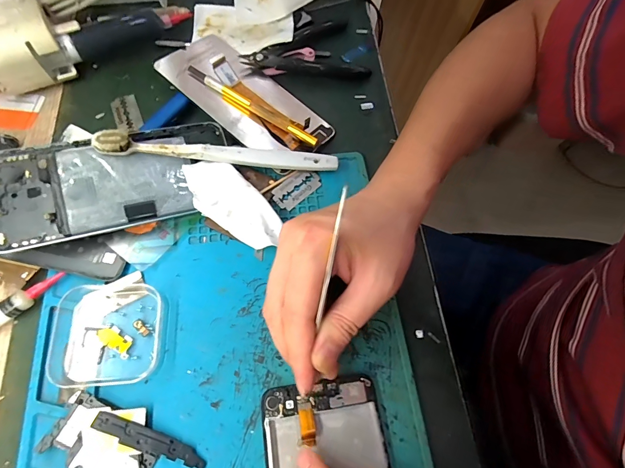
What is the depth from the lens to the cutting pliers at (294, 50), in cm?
32.6
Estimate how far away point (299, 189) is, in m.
0.28
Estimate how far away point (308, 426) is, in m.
0.21
